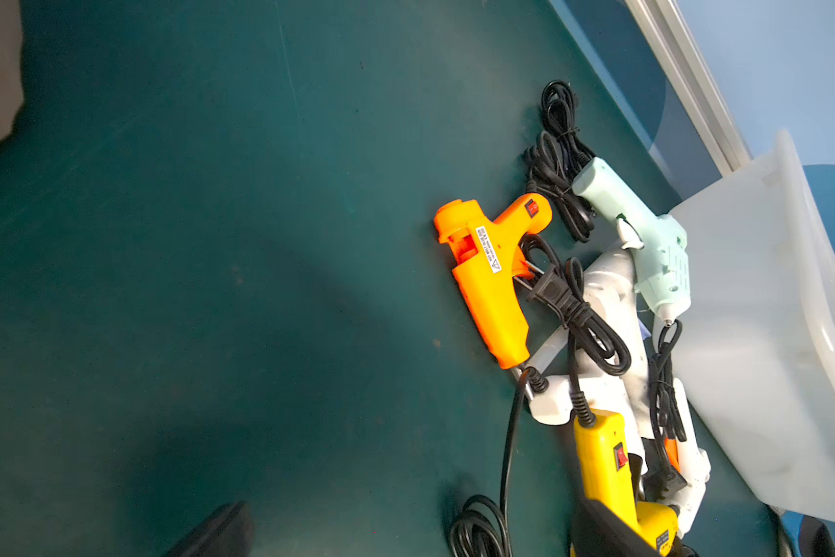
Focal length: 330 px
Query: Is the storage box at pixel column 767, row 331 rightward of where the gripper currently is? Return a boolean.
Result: true
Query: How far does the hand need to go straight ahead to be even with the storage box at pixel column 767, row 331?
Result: 16.6 cm
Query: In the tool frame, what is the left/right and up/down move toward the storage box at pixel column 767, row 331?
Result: right: 28.2 cm / down: 4.5 cm
